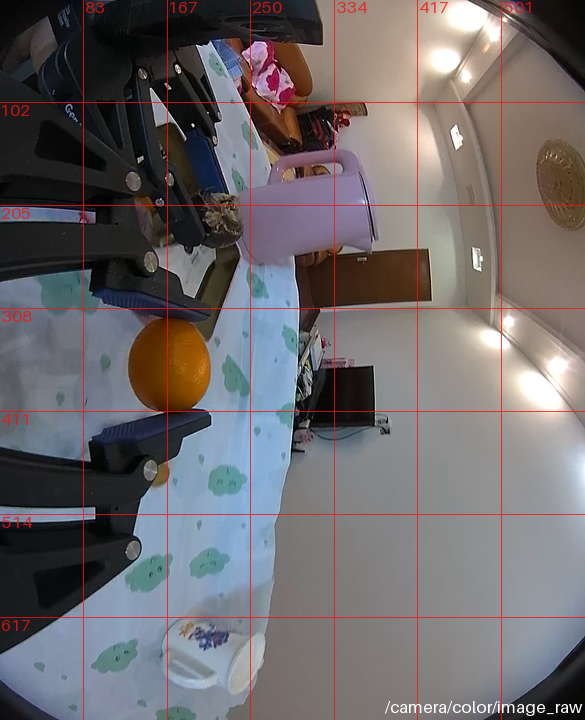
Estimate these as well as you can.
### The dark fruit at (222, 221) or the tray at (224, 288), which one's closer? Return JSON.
{"value": "dark fruit"}

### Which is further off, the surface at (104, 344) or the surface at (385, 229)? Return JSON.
{"value": "surface at (385, 229)"}

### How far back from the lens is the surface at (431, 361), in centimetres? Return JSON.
{"value_cm": 244.3}

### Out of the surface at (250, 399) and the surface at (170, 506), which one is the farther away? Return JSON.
{"value": "surface at (250, 399)"}

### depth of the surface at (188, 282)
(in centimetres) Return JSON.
{"value_cm": 29.8}

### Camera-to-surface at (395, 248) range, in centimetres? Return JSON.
{"value_cm": 376.2}

